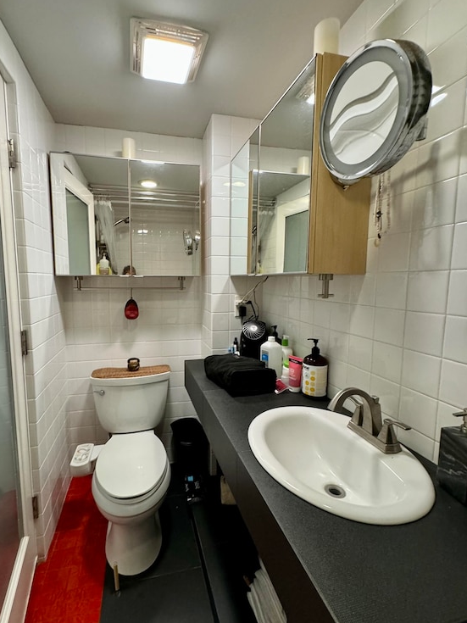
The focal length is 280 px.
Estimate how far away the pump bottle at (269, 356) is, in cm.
136.3
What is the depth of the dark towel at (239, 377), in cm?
116.9
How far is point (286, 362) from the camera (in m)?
1.319
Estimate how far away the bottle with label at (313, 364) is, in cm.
109.9
